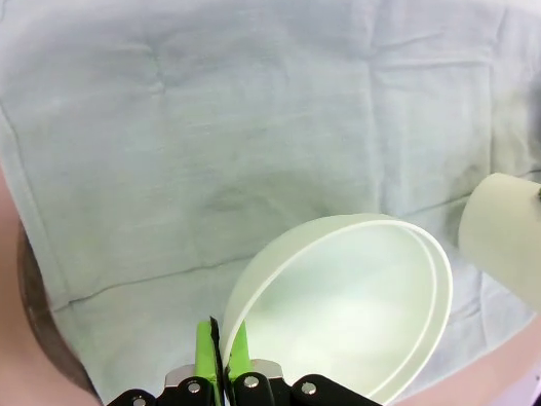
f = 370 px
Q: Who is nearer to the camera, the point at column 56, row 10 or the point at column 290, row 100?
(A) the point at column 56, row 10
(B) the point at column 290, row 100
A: A
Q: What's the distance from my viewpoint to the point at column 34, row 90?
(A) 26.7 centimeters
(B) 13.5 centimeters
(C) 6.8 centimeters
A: B
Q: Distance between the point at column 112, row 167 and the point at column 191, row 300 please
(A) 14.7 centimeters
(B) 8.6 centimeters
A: B
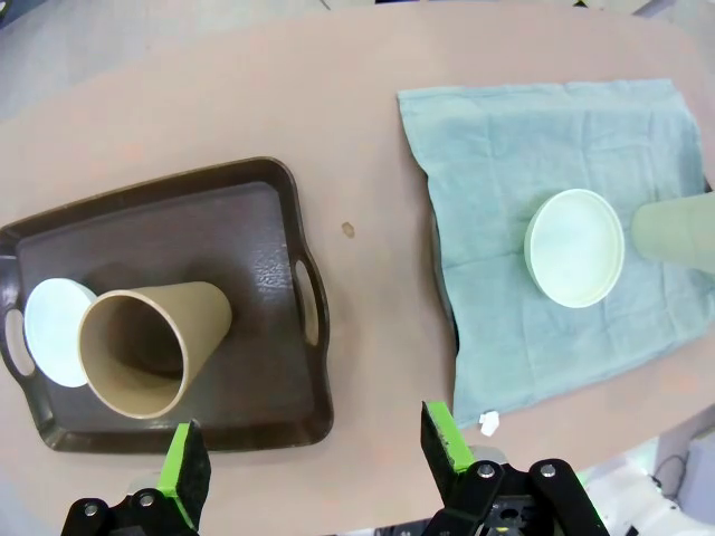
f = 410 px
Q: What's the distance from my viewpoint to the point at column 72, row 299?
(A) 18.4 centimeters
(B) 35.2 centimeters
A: B
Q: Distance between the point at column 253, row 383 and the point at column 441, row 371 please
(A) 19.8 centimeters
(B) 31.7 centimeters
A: A
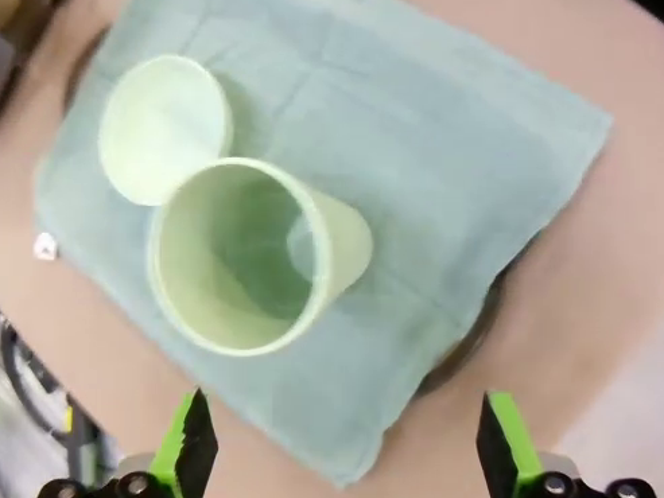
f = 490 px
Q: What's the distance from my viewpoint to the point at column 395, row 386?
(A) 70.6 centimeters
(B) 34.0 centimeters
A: B
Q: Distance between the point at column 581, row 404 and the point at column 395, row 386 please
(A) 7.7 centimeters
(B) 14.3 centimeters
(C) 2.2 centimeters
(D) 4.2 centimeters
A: B
